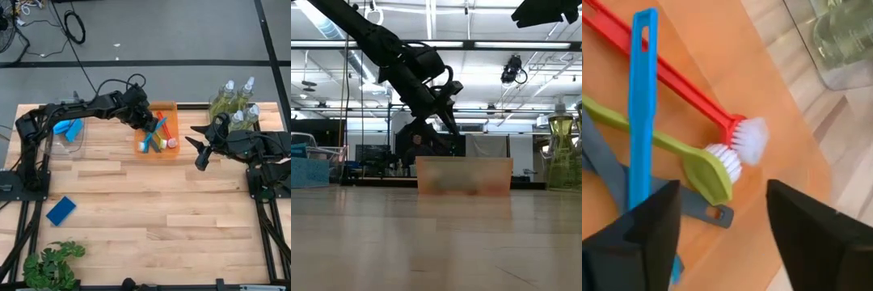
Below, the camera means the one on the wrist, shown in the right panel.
What left/right and up/down correction puts the blue brush at pixel (640, 105) dead ahead of the jaws?
A: right by 49 mm / down by 24 mm
B: left by 49 mm / down by 24 mm
C: right by 49 mm / up by 24 mm
D: left by 49 mm / up by 24 mm
D

Quick check: fingertips to the blue brush at pixel (640, 105), along the approach axis, how far?
A: 69 mm
B: 22 mm
C: 47 mm
D: 32 mm
A

